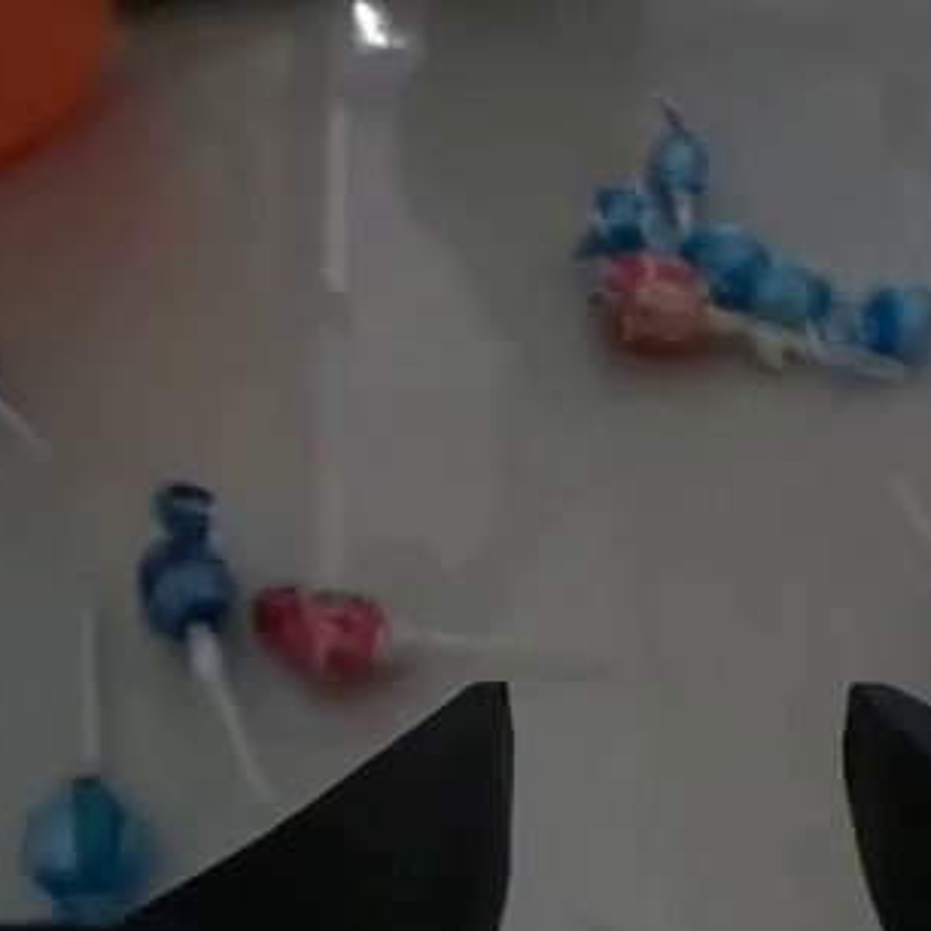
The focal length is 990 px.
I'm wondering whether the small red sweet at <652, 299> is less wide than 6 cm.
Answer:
yes
